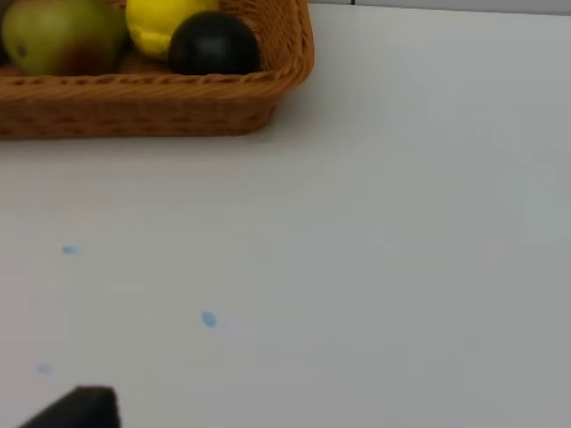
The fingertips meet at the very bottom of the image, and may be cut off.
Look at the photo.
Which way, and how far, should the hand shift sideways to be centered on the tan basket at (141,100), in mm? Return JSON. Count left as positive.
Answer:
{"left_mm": 158}
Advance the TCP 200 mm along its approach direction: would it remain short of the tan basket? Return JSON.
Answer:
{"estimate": true}
